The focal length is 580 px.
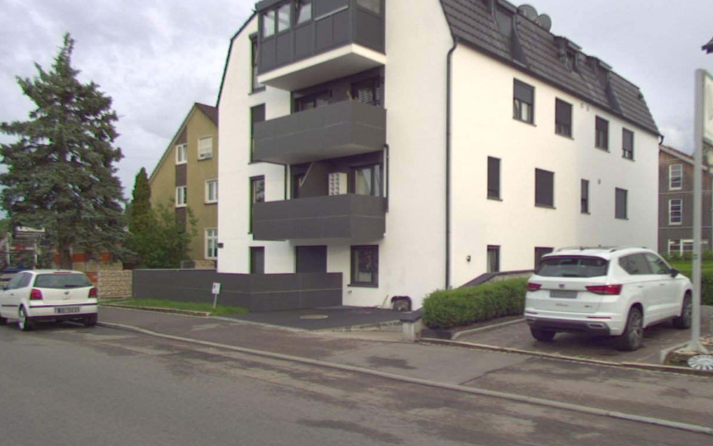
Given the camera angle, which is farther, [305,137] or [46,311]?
[305,137]

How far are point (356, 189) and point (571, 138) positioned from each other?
29.2ft

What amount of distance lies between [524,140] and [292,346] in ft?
40.7

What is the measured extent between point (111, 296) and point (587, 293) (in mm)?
22755

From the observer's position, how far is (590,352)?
867 cm

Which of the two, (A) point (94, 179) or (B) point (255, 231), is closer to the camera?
(B) point (255, 231)

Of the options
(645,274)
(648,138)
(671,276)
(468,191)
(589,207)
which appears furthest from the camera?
(648,138)

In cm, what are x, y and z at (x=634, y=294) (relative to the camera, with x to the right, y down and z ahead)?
(432, 107, 862)

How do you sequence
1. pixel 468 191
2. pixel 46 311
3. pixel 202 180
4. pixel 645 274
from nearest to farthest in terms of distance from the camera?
pixel 645 274 < pixel 46 311 < pixel 468 191 < pixel 202 180

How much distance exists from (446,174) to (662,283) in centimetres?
838

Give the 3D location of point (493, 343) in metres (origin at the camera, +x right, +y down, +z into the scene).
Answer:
(2.38, 2.02, 9.84)

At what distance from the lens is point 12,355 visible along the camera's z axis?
11.3m

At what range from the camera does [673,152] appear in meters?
46.2

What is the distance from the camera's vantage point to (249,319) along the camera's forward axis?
16.3m

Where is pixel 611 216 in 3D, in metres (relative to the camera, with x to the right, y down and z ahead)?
(11.32, -0.30, 24.90)

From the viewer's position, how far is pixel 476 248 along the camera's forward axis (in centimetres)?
1777

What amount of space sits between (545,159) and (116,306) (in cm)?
1620

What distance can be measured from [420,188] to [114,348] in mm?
9562

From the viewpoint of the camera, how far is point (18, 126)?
29280mm

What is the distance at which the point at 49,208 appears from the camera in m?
30.8

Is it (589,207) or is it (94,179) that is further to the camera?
(94,179)

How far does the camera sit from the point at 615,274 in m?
8.59

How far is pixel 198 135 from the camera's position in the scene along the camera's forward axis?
37.2m
